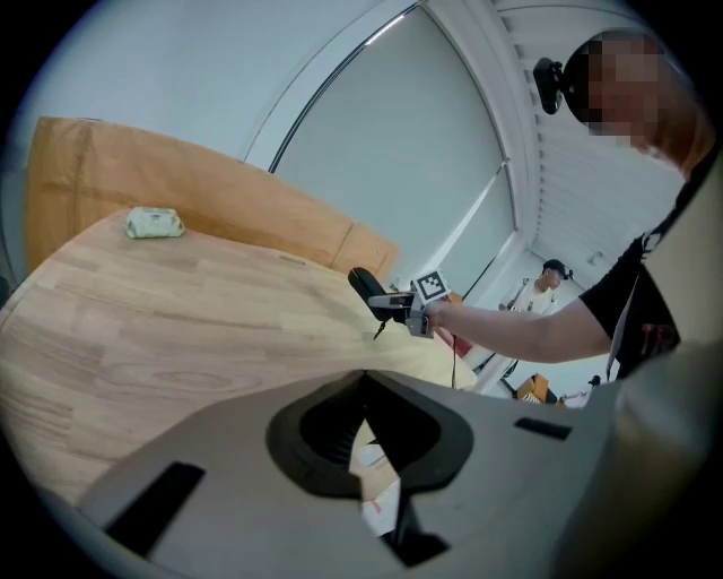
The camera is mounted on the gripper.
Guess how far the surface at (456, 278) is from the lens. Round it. Approx. 93 in.
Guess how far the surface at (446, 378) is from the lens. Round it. Approx. 21 in.
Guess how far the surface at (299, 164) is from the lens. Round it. Approx. 27 in.
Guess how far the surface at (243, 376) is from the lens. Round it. Approx. 8 in.
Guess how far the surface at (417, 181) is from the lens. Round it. Approx. 43 in.
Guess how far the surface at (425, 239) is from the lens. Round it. Approx. 59 in.
